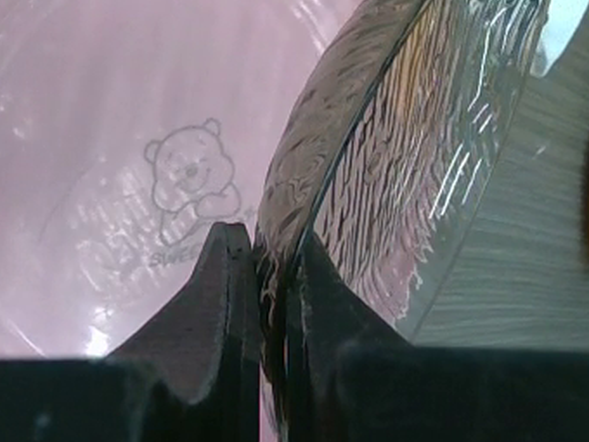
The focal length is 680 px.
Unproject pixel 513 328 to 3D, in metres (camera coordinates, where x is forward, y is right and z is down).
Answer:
(0.396, 0.125, 0.061)

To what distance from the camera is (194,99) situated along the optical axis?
0.701ft

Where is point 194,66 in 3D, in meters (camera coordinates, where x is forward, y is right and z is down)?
(0.210, -0.031, -0.048)

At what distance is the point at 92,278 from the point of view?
7.98 inches

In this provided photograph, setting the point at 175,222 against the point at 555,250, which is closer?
the point at 175,222

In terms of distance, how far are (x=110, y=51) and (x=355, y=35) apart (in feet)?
0.303

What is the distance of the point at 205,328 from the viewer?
90mm

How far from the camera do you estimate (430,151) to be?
19.0cm

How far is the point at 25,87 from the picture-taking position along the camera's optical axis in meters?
0.178

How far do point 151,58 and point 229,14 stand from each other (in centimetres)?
2.9

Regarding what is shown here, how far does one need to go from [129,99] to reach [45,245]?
0.158 feet

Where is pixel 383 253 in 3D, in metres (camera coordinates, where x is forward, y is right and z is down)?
(0.189, 0.024, 0.009)

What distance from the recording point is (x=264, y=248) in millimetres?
122

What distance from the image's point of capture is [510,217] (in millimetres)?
374

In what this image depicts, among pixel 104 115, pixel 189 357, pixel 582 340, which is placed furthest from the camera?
pixel 582 340

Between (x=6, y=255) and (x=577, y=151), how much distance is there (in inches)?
13.67

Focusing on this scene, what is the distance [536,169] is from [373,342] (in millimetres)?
329

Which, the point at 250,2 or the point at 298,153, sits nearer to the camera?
the point at 298,153

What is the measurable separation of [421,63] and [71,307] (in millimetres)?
120

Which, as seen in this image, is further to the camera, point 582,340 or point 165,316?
point 582,340

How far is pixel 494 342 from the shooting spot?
0.384m

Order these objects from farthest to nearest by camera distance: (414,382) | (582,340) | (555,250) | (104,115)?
(582,340) → (555,250) → (104,115) → (414,382)

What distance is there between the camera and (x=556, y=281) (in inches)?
16.72
